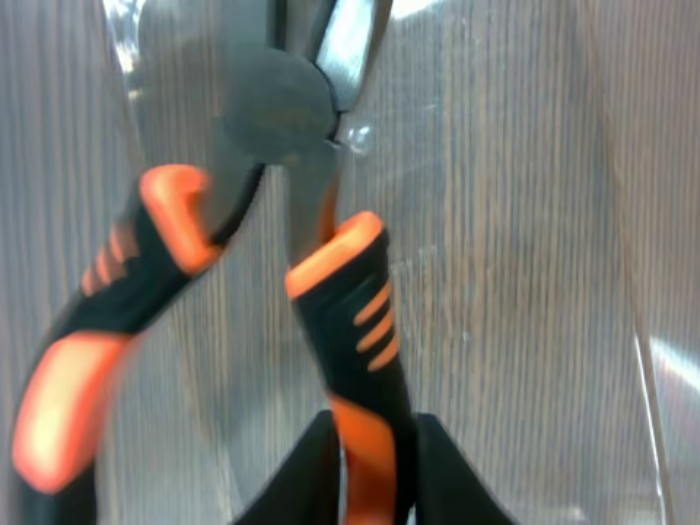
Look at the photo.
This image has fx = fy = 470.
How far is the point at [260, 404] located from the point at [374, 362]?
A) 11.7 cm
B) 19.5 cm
A)
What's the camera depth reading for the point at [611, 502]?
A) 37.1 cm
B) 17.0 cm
B)
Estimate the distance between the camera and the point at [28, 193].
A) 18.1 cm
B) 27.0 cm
A)
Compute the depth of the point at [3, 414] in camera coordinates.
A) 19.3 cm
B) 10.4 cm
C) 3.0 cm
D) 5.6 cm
A)
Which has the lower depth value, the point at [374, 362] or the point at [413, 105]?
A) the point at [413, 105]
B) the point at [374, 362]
B)
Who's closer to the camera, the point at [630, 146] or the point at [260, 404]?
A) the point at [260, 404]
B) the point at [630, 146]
B)
